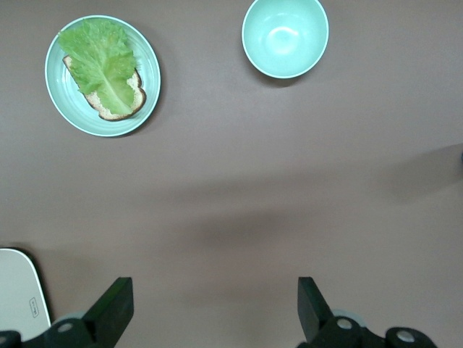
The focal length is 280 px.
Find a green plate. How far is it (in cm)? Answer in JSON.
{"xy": [69, 101], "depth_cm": 49.8}
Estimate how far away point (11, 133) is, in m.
0.52
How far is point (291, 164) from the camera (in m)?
0.52
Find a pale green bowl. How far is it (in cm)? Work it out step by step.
Position in the image: (285, 32)
Edges: (242, 39), (327, 39)
Span in pixels = 327 - 242 = 85 px
True span ~ 13.4 cm
Depth = focal length * true span / span in pixels = 280 * 13.4 / 85 = 44.1 cm
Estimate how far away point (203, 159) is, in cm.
52.4
